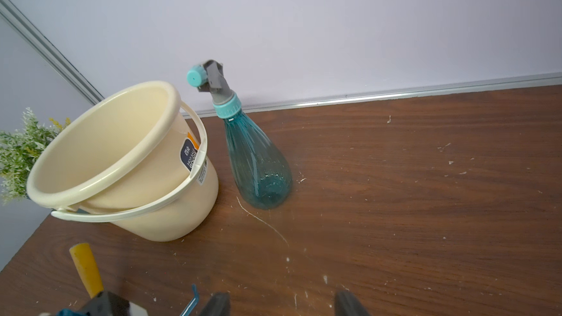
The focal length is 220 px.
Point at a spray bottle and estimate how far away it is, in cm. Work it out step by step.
Location: (260, 168)
Opposite edges: (208, 60), (276, 206)
Span in the image = sqrt((276 - 208)^2 + (206 - 60)^2) = 161 px
Physical span ≈ 22.8 cm
Depth = focal length * physical span / span in the image = 220 * 22.8 / 161 = 31.2 cm
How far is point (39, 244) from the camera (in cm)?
50.1
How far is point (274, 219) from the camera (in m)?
0.364
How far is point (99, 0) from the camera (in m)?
0.459
